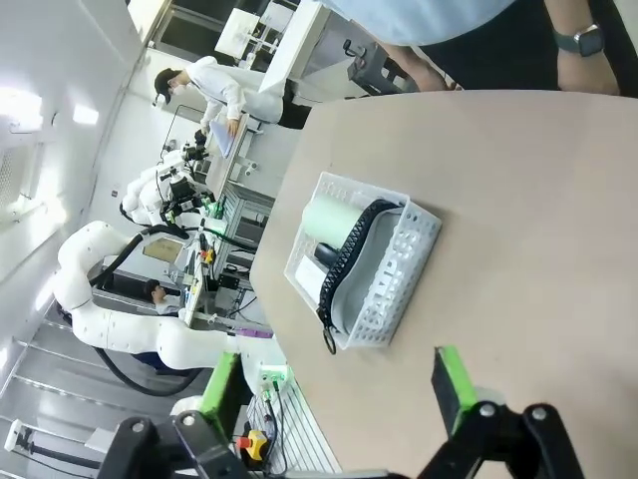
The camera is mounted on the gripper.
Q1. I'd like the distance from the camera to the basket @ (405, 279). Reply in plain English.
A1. The picture puts the basket @ (405, 279) at a depth of 0.460 meters.

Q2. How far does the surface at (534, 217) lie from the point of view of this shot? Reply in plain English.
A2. The surface at (534, 217) lies at roughly 0.330 meters from the camera.

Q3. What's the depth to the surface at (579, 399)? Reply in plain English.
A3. The surface at (579, 399) appears at a camera distance of 0.234 meters.

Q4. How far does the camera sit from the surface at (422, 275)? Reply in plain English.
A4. Looking through the camera, the surface at (422, 275) is about 0.464 meters away.

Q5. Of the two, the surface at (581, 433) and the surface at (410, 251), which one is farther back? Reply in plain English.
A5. Of the surface at (581, 433) and the surface at (410, 251), the camera is farther from the surface at (410, 251).

